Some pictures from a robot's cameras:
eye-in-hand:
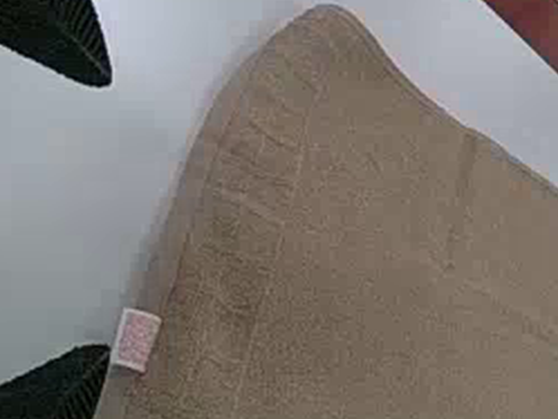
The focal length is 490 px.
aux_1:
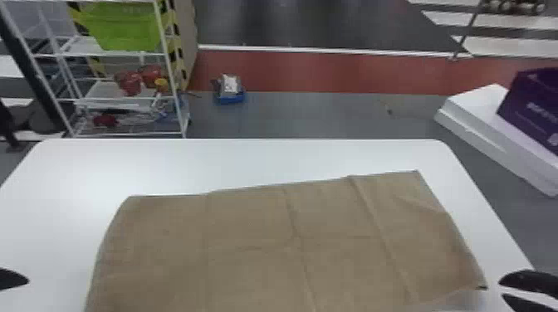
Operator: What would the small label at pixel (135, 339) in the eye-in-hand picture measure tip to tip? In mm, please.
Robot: 26 mm.
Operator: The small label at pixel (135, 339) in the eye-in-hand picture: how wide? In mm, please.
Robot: 18 mm.
